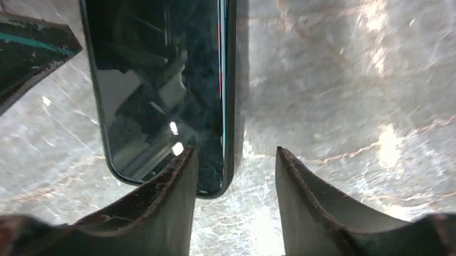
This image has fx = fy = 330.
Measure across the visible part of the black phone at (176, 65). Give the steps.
True size ≈ 7.6 cm
Endpoints: (90, 65), (234, 65)
Size in pixels = 234 - 90 = 144 px
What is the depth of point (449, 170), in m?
0.162
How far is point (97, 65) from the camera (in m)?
0.170
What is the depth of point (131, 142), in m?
0.182
